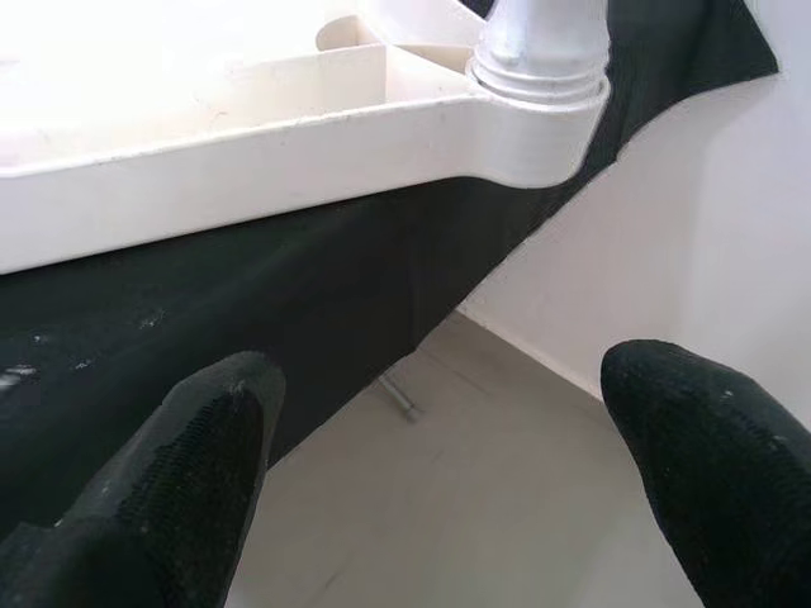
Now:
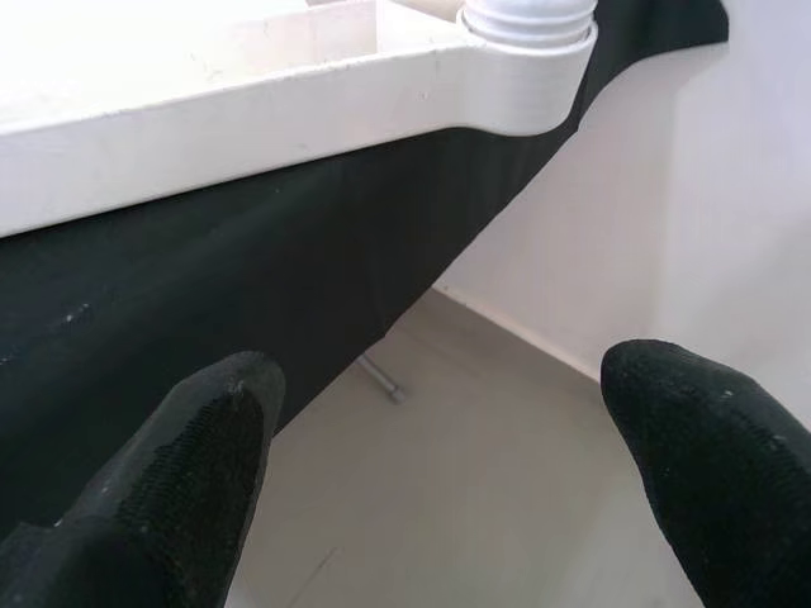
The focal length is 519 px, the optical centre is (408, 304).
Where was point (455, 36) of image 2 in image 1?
[463, 87]
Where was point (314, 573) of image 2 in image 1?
[321, 589]
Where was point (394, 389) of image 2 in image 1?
[410, 407]
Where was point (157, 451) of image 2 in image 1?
on the gripper
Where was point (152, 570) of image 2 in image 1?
on the gripper
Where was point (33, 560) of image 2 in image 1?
on the gripper
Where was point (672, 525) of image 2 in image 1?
on the gripper
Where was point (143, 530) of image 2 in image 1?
on the gripper
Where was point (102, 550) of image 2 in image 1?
on the gripper
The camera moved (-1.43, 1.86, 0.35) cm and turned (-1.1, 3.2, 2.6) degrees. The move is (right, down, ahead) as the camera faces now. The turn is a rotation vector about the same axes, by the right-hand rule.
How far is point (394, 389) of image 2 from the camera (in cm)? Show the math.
In image 1: (410, 407)
Lens distortion: small
With the camera's turn undone = (410, 407) rotated by (1.1, -3.2, -2.6) degrees = (385, 397)
Parallax in x = 385 - 394 = -9 px, too small to triangulate
Depth by eye: about 92.1 cm
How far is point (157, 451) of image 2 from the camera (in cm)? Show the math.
In image 1: it moves with the camera, so can't triangulate
Depth by eye: about 6.5 cm
